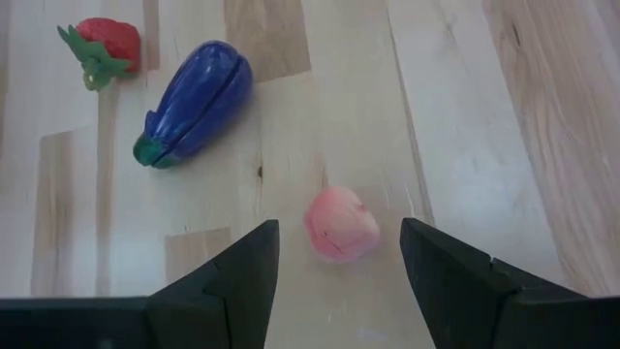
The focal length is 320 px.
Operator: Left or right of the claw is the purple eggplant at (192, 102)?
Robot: Left, that's it.
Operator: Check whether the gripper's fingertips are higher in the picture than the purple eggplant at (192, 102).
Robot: No.
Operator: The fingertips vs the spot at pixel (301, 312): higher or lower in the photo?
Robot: In the photo, the fingertips appear higher than the spot at pixel (301, 312).
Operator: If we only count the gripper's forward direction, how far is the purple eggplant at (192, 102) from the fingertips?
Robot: Roughly 0.053 metres.
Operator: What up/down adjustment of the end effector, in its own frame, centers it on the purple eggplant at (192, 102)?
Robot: Shift 0.036 metres up.
